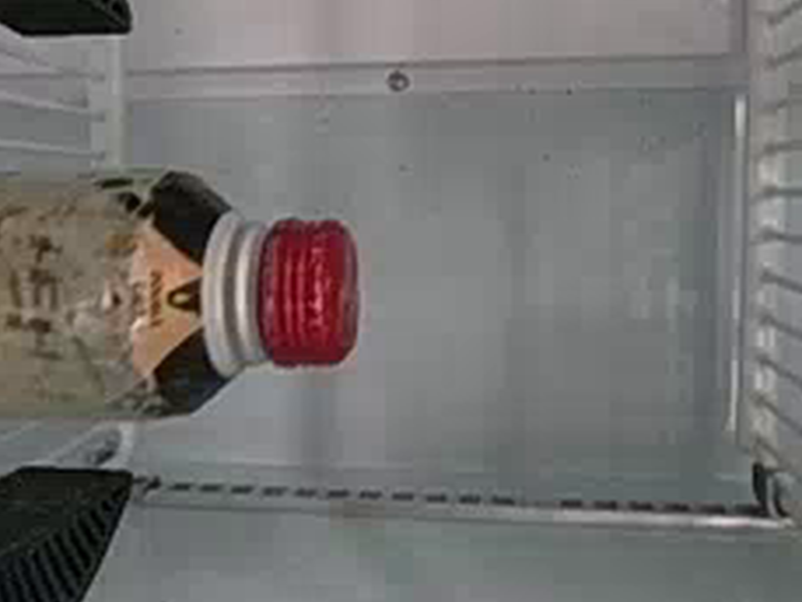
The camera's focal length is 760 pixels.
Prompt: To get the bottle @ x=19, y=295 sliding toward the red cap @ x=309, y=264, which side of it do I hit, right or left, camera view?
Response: left

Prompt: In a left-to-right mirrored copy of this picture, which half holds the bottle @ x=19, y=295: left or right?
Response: right

